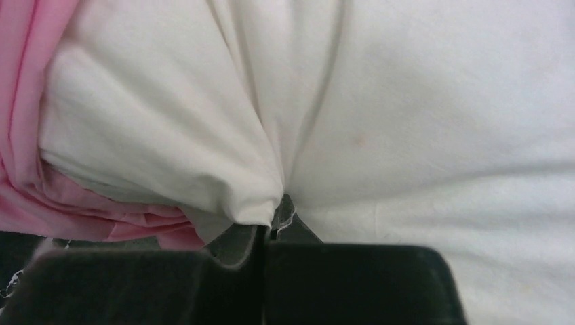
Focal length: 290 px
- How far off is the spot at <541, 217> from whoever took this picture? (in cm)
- About 15.9 cm
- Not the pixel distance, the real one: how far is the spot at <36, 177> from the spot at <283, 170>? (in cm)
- About 11.2 cm
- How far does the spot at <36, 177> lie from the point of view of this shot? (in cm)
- About 13.2 cm
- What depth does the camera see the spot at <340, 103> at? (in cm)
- About 14.4 cm
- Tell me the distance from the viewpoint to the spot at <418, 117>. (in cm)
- About 14.7 cm
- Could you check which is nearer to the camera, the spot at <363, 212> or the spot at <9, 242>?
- The spot at <363, 212>
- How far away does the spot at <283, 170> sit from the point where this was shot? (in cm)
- About 13.9 cm
